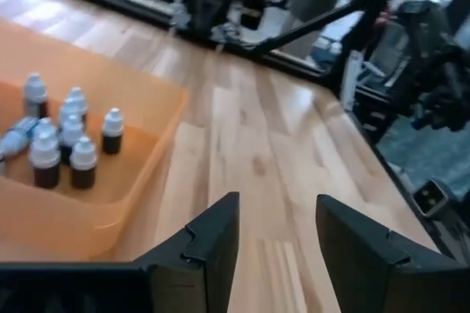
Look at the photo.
How far must you still advance to be level with the bottles seen at x=44, y=155? Roughly is fine. Don't use digits.
ten centimetres

